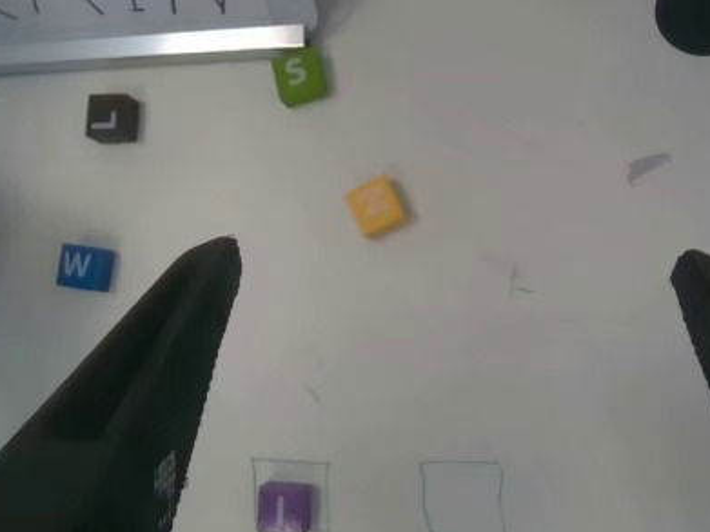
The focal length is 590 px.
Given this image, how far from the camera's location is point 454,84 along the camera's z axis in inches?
14.98

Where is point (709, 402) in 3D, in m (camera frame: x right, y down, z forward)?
(0.207, 0.080, 0.323)

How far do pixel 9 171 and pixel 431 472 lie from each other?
0.368 meters

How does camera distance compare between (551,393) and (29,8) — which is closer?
(551,393)

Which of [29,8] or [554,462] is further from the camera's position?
[29,8]

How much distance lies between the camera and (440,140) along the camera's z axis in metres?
0.379

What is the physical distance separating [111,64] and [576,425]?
395 mm

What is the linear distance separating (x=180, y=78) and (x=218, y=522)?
301 millimetres

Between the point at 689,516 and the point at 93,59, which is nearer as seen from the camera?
the point at 689,516

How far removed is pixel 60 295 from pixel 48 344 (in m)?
0.035

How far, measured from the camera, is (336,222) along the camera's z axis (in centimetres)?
39.0

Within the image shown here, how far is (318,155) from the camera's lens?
398mm

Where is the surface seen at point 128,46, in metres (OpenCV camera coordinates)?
(-0.153, -0.149, 0.421)

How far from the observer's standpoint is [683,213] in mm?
338

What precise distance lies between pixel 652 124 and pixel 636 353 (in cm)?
14.0

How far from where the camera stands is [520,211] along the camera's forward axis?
362 millimetres

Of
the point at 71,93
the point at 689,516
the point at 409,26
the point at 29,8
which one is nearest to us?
the point at 689,516

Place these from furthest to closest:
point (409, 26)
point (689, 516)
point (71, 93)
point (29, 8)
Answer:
1. point (71, 93)
2. point (29, 8)
3. point (409, 26)
4. point (689, 516)

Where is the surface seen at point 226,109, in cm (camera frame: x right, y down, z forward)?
(-8.7, -10.6, 41.7)

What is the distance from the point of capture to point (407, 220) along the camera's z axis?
378mm

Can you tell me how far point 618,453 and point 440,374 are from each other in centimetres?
11.5

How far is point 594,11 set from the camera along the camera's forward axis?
0.364 metres

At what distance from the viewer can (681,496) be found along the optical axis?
0.321 meters
